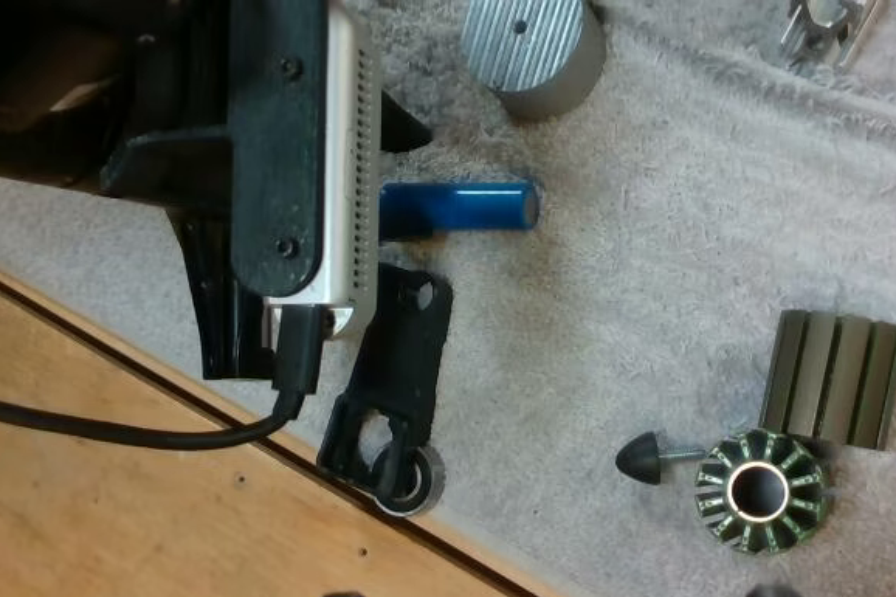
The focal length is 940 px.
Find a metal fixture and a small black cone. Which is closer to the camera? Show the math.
Metal fixture: at (761, 496), depth ≈ 29.9 cm
Small black cone: at (637, 458), depth ≈ 33.9 cm
Comparison: 29.9 < 33.9
Closer: metal fixture
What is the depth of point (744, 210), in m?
0.344
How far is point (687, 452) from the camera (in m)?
0.343
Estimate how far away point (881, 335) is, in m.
0.299
